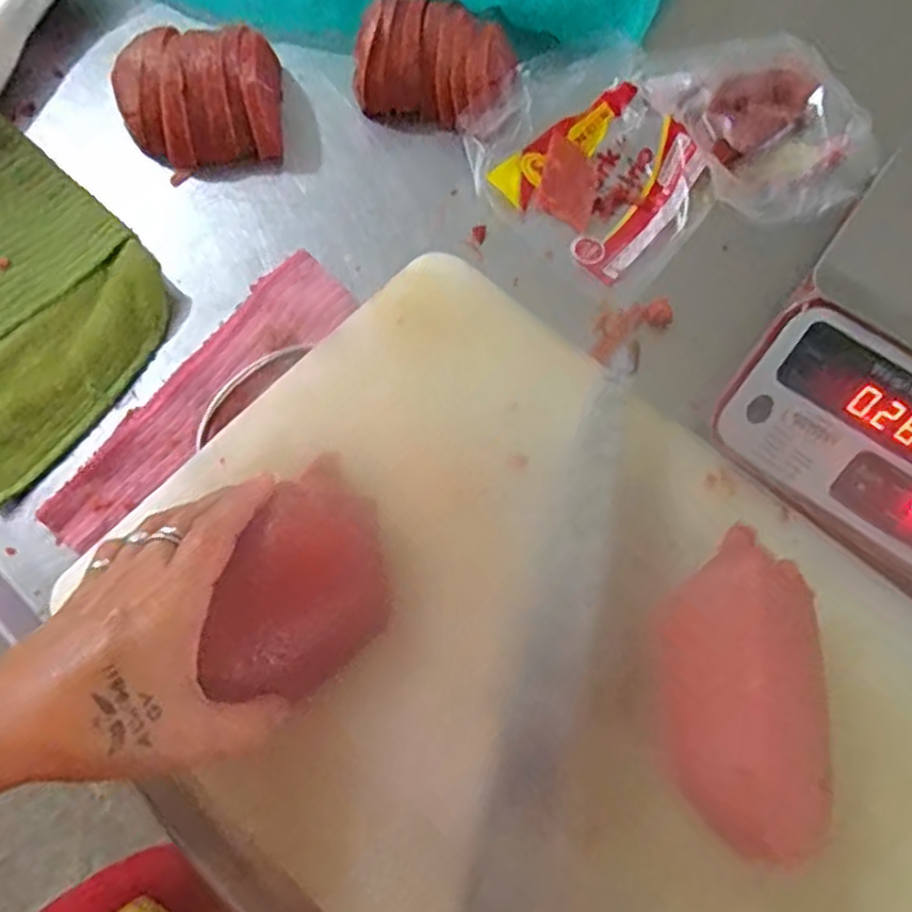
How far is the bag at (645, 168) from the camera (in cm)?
49.9
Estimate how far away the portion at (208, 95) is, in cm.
49.7
